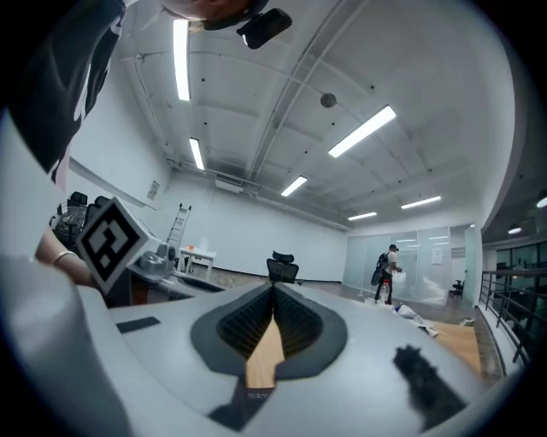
is the point at [204, 206] nearer to camera compared to the point at [355, 142]
Return a boolean.
false
is the point at [374, 230] nearer to camera compared to the point at [335, 159]
Return a boolean.
false
is the point at [307, 147] nearer to camera compared to the point at [293, 166]
Return a boolean.
true
Check whether the distance from the camera to the point at [376, 231] is below 3m. Return a boolean.
false
